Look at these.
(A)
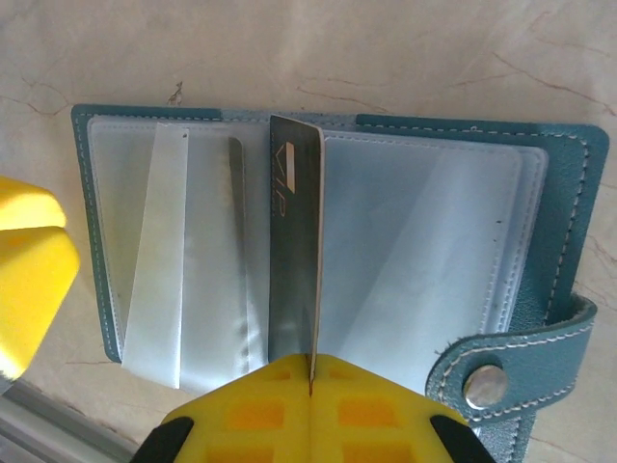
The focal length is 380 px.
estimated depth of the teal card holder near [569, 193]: 0.091 metres
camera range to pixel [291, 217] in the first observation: 0.098 metres
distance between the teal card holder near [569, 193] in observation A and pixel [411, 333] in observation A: 0.054 metres
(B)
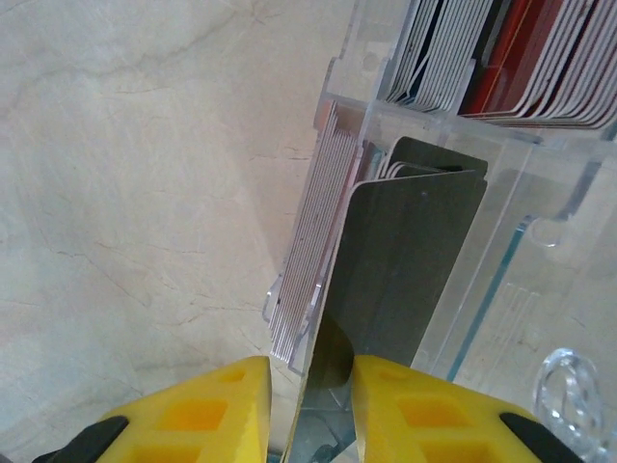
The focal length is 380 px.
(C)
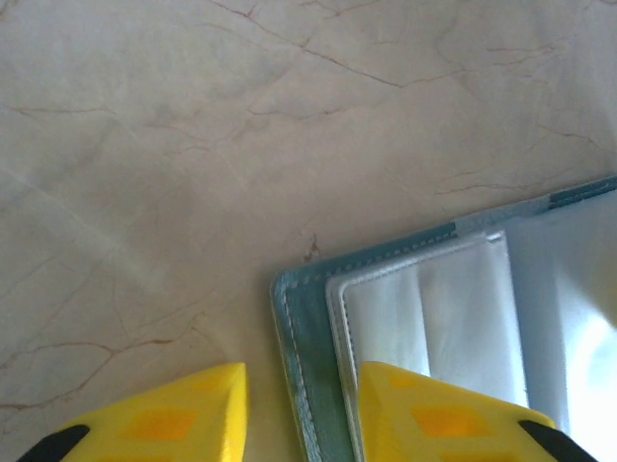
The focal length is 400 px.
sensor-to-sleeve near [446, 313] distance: 0.108 metres
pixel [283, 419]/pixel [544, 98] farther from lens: pixel [544, 98]
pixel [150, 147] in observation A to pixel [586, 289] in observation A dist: 0.134 metres
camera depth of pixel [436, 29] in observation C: 0.115 metres
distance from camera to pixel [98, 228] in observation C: 0.079 metres
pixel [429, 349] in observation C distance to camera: 0.106 metres
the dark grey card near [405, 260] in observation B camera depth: 0.096 metres
